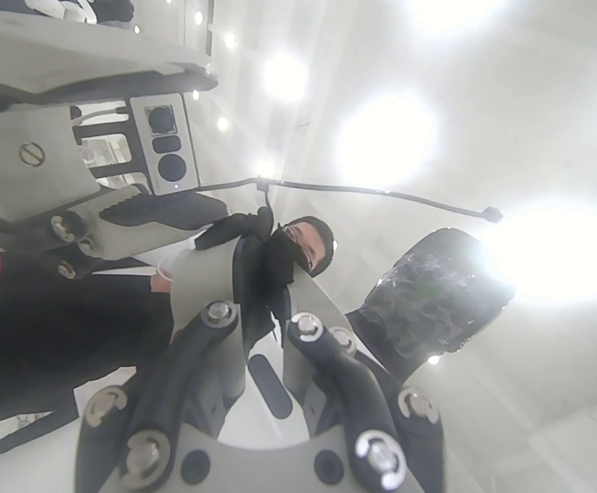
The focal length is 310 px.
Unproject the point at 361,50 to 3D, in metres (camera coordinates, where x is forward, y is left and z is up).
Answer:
(3.816, -0.725, 2.361)

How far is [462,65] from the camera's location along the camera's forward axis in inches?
125.32

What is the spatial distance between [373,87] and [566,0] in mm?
1699

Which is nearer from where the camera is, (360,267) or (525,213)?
(525,213)

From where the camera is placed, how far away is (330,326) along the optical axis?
9.7cm

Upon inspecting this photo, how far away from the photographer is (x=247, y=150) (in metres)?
5.451

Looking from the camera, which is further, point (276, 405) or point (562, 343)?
point (562, 343)

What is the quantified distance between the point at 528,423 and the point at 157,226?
15.216ft

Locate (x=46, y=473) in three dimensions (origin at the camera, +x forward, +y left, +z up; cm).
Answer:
(26.7, 23.8, -21.4)

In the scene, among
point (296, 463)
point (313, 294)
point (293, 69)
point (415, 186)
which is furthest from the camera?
point (293, 69)

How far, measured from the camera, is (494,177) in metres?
3.224

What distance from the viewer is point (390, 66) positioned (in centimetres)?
364.1

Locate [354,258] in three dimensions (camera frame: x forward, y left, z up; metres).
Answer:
(4.521, -0.776, -0.170)

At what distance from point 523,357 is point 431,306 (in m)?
3.772

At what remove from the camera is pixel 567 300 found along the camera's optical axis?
121.19 inches

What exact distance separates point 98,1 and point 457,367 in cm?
488.0

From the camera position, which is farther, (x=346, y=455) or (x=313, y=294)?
(x=313, y=294)

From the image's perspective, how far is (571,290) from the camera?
3.039 metres

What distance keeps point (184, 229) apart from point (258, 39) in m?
5.577

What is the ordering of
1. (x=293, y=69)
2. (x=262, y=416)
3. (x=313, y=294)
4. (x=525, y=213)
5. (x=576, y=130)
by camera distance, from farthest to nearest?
(x=293, y=69) → (x=525, y=213) → (x=576, y=130) → (x=262, y=416) → (x=313, y=294)

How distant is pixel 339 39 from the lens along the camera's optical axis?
3949mm

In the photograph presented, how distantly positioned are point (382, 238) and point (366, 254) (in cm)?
34.8

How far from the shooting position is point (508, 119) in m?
3.034
